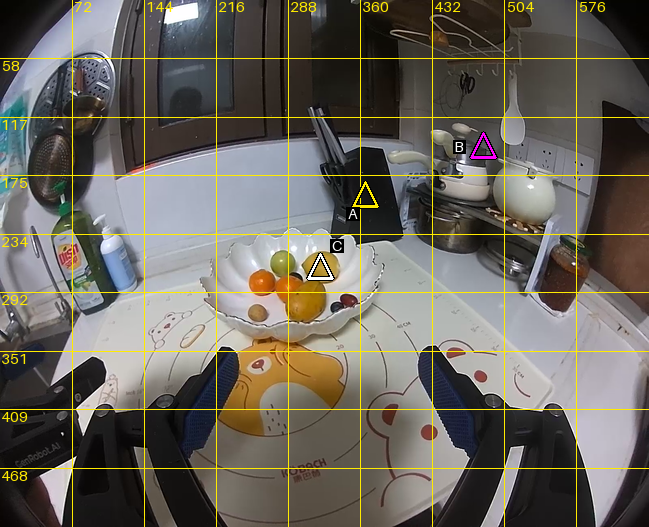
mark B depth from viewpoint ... 50.7 cm
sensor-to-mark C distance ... 42.3 cm
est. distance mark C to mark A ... 20.8 cm
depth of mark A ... 51.6 cm
